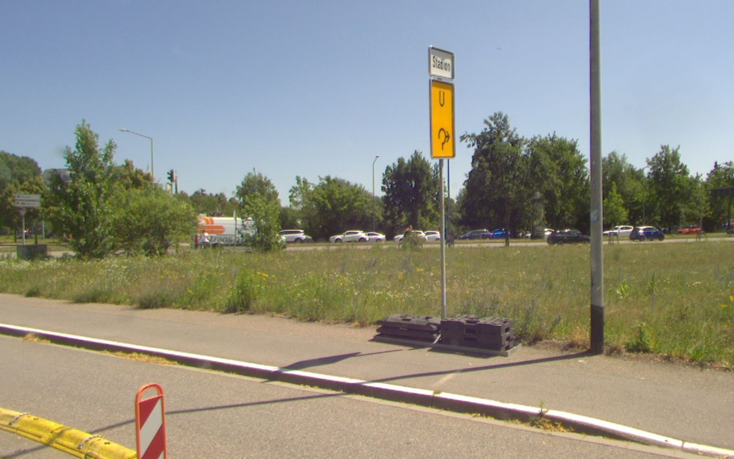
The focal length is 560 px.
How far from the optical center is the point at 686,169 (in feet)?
252

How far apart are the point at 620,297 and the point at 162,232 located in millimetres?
23224

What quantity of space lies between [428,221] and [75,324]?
2693 inches

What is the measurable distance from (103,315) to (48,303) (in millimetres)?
2836

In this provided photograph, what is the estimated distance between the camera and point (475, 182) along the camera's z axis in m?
44.3

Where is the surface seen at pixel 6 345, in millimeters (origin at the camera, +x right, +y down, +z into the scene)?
(-5148, 1603, 8458)

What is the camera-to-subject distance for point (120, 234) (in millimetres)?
27452

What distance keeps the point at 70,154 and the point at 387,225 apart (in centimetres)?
5363

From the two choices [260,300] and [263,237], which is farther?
[263,237]

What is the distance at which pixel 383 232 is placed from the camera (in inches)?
2962

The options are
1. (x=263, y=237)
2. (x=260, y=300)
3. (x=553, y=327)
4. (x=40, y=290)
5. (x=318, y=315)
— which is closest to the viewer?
(x=553, y=327)

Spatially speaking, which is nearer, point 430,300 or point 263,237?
point 430,300

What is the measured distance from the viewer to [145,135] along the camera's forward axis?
172ft

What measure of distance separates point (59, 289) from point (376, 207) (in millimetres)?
62228

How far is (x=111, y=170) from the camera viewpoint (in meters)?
26.1

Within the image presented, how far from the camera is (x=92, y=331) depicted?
8.77 metres

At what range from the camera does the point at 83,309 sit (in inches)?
435

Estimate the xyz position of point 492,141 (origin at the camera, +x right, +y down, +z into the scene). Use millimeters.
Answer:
(10310, -6948, 45415)

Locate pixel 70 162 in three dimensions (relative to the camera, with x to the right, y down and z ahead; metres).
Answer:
(-12.43, -2.72, 24.70)

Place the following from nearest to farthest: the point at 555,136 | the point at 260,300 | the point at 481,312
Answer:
the point at 481,312 < the point at 260,300 < the point at 555,136

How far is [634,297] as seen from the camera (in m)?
10.9

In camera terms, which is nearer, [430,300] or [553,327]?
[553,327]

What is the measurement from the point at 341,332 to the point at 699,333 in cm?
462
